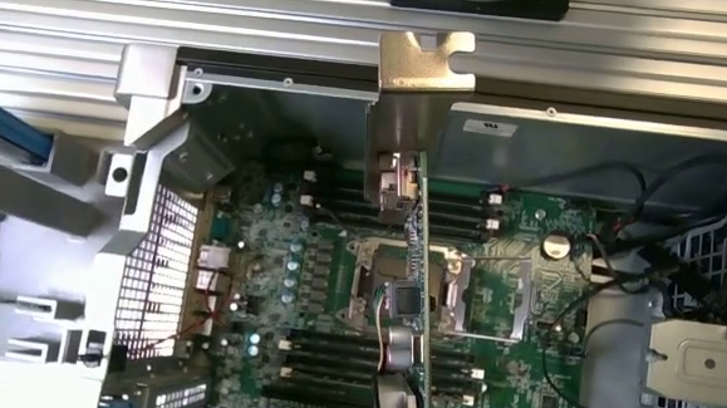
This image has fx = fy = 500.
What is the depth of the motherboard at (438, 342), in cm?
39.2
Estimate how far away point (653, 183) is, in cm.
31.1
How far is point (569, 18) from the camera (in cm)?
43.2
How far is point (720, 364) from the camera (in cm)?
29.6
